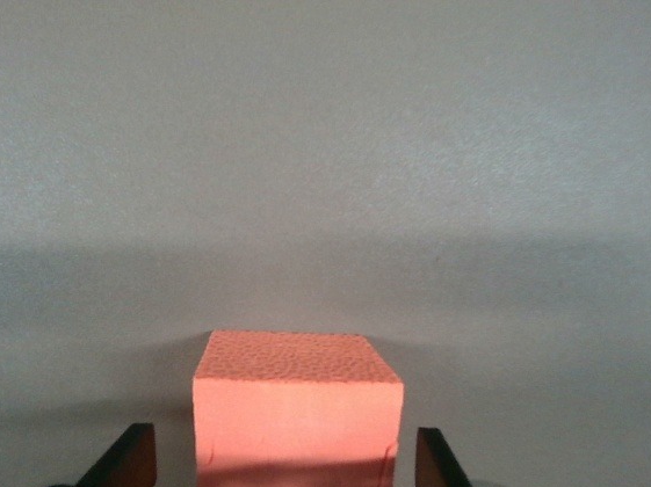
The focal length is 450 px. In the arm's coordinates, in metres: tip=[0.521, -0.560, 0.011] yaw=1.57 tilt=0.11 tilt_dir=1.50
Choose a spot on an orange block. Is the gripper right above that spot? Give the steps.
Orange block: pixel (297, 430)
Where the gripper would land: (286, 453)
Error right in the image ~ 0.002 m
Error up in the image ~ 0.028 m
Image right, in the arm's axes = (cos(yaw), sin(yaw)) = (cos(1.57), sin(1.57)) = (0.001, 1.000)
Image up, in the arm's axes = (-sin(yaw), cos(yaw)) = (-1.000, 0.001)
Move = error right * image right + error up * image up = 0.002 * (0.001, 1.000) + 0.028 * (-1.000, 0.001) = (-0.028, 0.002) m
New position = tip + move = (0.521, -0.560) + (-0.028, 0.002) = (0.493, -0.558) m
Length of the move = sqrt((-0.028)**2 + 0.002**2) = 0.028 m
Lined up (within 0.02 m)? 0.028 >= 0.02, so no
